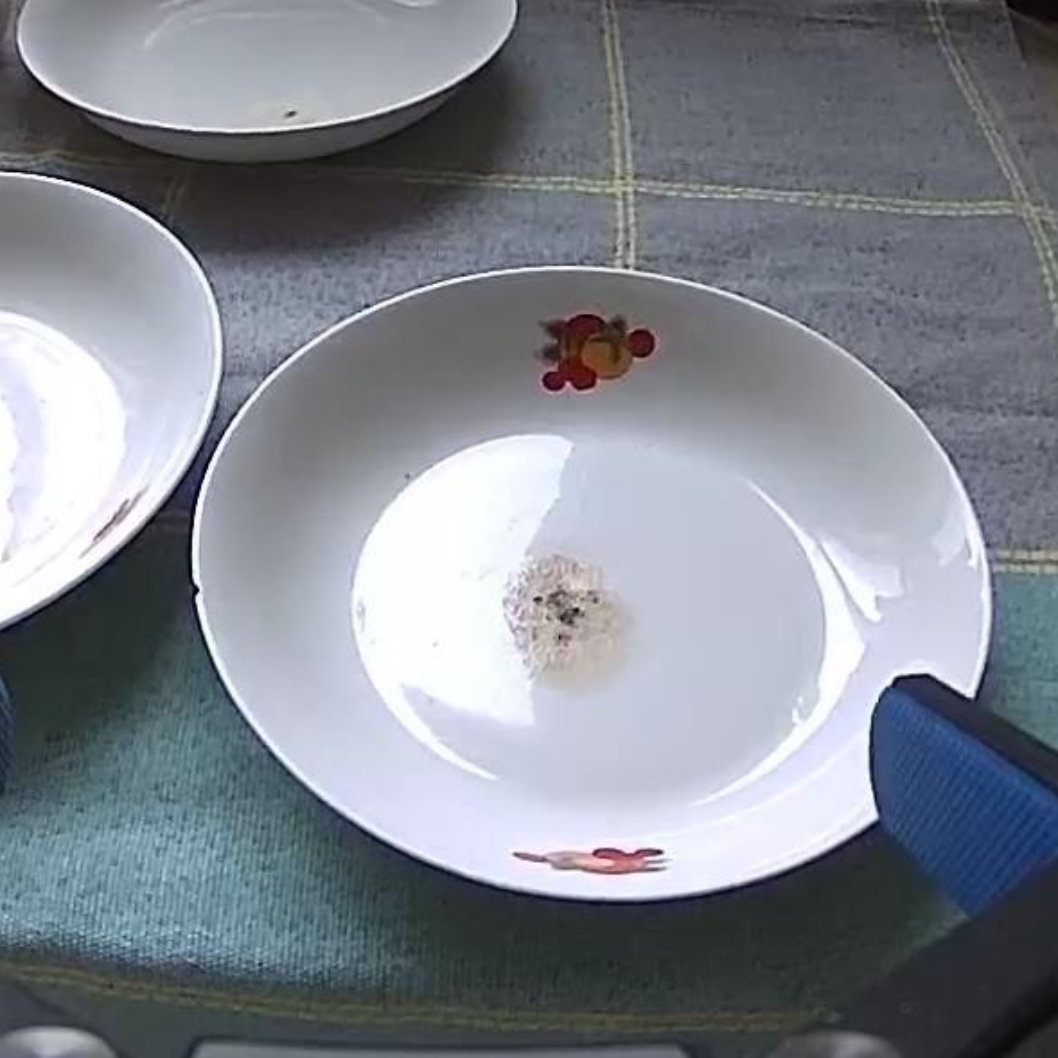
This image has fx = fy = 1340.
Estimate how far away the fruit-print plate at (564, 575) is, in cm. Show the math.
Physical span ≈ 17.8 cm
Opposite edges: (196, 584), (988, 584)
Span in the image = 988 - 196 = 792 px
Depth = focal length × physical span / span in the image = 1340 × 17.8 / 792 = 30.1 cm
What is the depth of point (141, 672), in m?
0.30
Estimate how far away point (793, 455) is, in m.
0.34
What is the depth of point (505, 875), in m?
0.23
